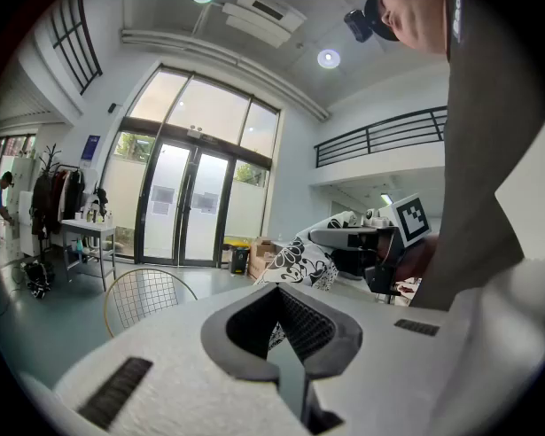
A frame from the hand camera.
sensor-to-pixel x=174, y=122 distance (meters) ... 2.07
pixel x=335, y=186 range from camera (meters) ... 4.14
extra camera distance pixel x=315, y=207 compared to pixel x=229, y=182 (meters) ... 1.08
